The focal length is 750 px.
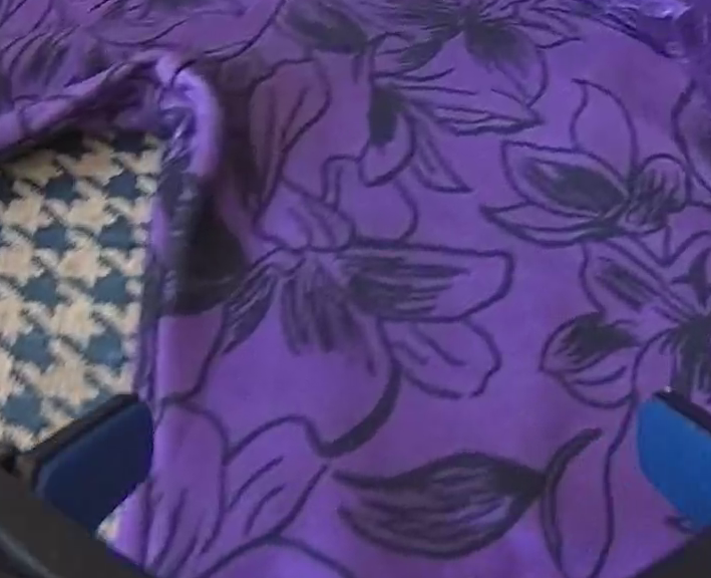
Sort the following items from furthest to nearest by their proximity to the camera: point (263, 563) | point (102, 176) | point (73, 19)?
1. point (73, 19)
2. point (102, 176)
3. point (263, 563)

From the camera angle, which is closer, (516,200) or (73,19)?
(516,200)

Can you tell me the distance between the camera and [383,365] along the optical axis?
213 millimetres

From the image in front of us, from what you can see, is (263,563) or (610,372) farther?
(610,372)

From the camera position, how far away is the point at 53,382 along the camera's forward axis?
0.215 metres

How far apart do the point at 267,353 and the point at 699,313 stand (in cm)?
13.7

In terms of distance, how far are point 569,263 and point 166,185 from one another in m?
0.135

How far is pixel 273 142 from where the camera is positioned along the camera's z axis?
0.261 meters

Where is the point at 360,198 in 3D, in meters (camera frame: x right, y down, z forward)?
(0.002, -0.030, 0.250)

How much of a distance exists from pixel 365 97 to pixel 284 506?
6.20 inches

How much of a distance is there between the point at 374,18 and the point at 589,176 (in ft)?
0.369

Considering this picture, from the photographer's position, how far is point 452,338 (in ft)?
0.721

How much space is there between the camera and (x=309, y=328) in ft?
0.722

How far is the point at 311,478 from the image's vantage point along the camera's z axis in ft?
0.619

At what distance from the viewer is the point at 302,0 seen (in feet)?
0.977

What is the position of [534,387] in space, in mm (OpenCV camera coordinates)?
(51, 29, 208)

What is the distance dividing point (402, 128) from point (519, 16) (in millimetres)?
86

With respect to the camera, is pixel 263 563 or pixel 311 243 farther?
pixel 311 243

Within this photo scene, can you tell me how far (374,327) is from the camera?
0.221 meters

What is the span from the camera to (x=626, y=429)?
0.199 metres

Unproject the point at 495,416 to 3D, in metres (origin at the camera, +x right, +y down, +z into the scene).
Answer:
(0.039, 0.036, 0.203)

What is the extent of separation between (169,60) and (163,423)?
0.416 ft

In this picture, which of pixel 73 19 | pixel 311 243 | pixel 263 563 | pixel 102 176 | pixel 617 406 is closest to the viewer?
pixel 263 563
